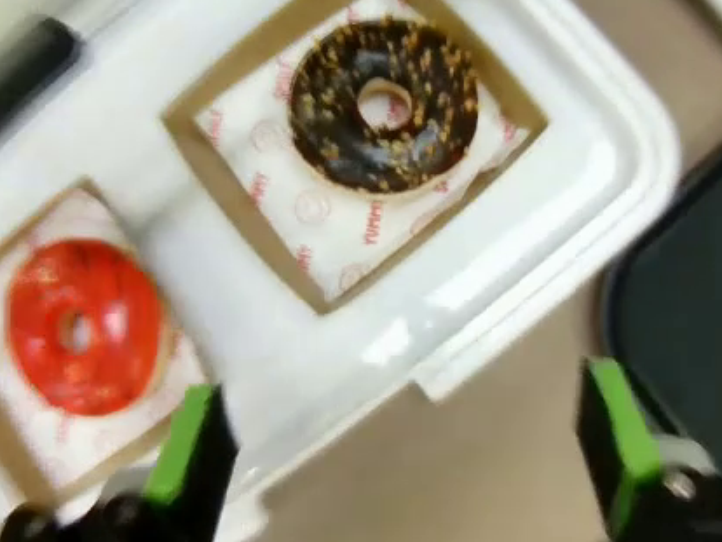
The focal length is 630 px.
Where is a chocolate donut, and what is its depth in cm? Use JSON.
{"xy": [400, 56], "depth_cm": 30.0}
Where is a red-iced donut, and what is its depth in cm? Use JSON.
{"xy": [82, 302], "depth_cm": 28.7}
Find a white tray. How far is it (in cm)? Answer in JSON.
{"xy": [304, 375], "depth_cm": 31.1}
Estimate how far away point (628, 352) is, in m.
0.30
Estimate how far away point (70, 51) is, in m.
0.14
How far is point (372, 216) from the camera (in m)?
0.32
